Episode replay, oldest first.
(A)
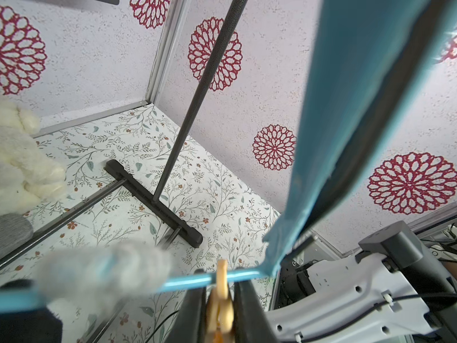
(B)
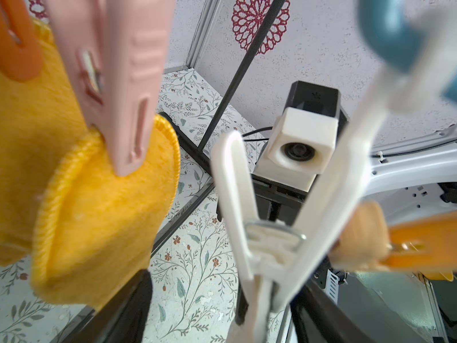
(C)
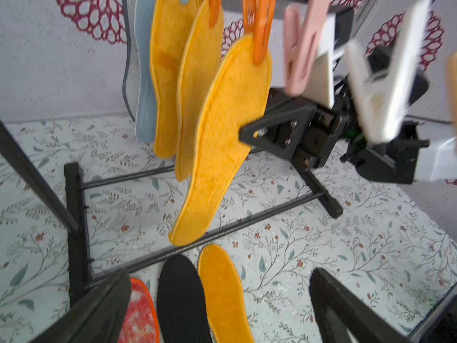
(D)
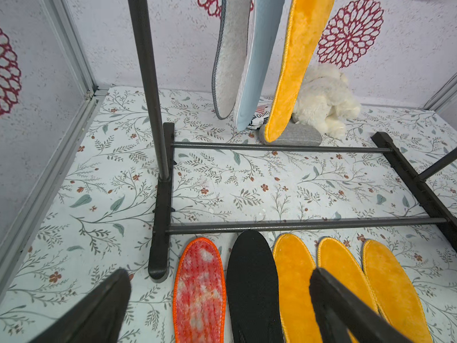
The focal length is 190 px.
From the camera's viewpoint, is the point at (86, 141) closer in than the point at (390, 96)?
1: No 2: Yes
2
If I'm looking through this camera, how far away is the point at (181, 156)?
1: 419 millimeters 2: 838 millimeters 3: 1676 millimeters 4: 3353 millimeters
1
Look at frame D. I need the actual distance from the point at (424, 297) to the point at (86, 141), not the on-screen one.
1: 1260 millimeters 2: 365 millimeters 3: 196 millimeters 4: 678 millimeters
4
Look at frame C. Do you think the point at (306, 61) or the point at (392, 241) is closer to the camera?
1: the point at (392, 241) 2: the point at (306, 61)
2
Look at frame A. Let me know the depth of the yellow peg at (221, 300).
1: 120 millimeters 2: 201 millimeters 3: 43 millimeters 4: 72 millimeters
4
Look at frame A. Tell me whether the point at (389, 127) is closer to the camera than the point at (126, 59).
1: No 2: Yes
2
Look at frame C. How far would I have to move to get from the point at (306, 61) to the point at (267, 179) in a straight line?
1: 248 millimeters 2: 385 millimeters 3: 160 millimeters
2
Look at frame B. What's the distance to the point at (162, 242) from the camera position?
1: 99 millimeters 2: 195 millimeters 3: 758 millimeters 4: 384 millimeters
4
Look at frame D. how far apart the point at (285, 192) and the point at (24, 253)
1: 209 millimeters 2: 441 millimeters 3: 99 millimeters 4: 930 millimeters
2
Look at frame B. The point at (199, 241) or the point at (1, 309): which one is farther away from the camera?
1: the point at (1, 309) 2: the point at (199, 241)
2
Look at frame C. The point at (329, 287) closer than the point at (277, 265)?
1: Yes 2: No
1
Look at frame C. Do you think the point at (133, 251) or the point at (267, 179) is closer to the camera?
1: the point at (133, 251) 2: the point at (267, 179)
1
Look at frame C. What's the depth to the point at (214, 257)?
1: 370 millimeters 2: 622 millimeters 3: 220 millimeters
1
